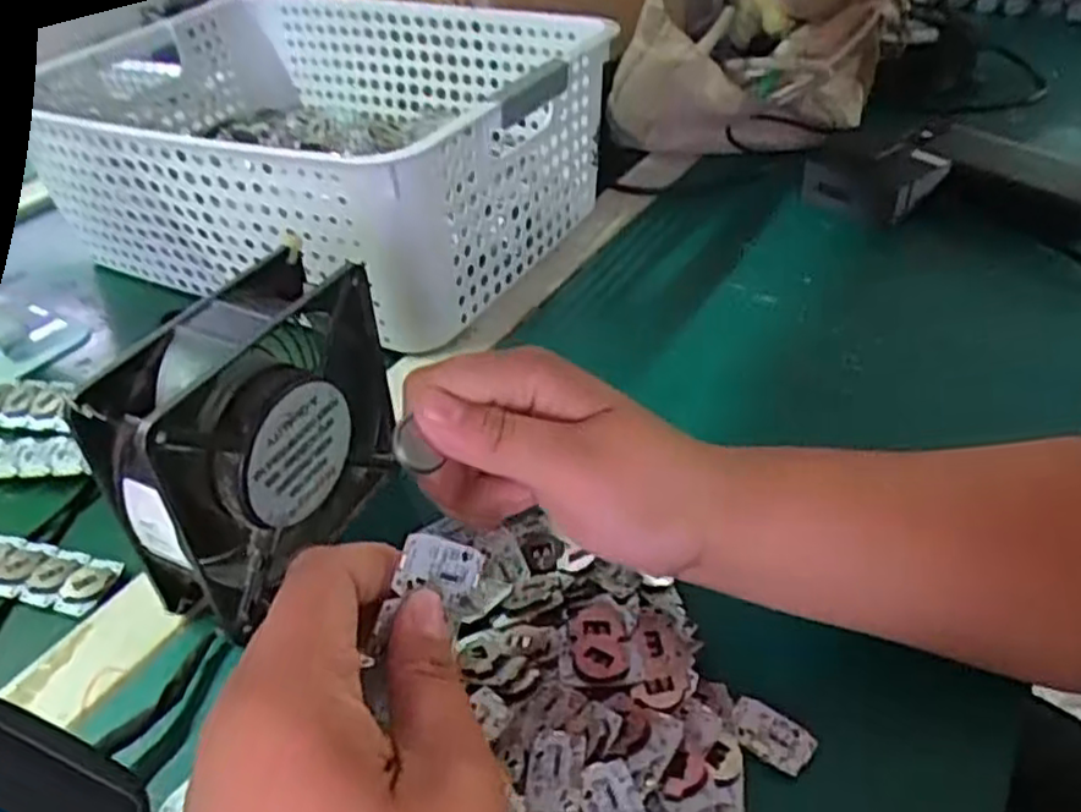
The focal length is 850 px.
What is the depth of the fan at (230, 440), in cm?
35.2
